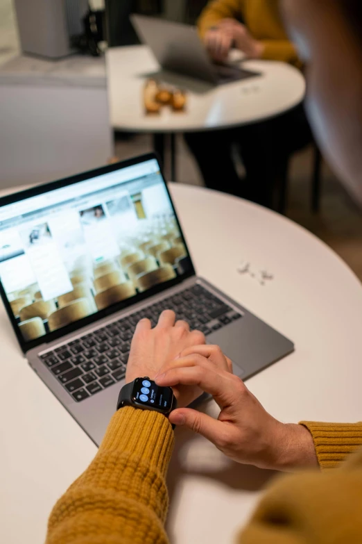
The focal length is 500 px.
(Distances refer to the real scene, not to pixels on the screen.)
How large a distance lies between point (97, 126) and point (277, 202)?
1.42 metres

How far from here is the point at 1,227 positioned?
0.79 metres

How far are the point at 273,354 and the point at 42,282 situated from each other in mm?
395

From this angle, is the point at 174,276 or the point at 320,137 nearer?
the point at 320,137

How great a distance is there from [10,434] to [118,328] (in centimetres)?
24

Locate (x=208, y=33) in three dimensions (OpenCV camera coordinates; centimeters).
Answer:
(12, -105, 218)

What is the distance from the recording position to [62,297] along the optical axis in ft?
2.73

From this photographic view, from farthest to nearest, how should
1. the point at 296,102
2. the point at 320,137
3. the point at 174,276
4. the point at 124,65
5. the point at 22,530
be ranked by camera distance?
the point at 124,65 > the point at 296,102 > the point at 174,276 > the point at 22,530 > the point at 320,137

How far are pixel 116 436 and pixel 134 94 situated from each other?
61.2 inches

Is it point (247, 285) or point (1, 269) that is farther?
point (247, 285)

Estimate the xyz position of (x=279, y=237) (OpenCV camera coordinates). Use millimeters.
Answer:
(223, -77, 1130)

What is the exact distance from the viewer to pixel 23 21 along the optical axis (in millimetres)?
1409

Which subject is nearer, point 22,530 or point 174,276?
point 22,530

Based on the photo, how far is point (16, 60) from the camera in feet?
4.73

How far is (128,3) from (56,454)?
9.60ft

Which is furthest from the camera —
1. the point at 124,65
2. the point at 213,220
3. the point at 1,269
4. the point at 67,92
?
the point at 124,65

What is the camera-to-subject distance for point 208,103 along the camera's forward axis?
1793mm

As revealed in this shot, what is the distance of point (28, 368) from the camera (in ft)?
2.61

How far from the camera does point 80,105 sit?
4.79ft

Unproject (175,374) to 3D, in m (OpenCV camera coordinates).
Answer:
(-0.01, 0.13, 0.65)

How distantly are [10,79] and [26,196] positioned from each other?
2.45 feet

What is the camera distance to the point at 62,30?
141 centimetres

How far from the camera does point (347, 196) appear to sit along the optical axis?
2871mm
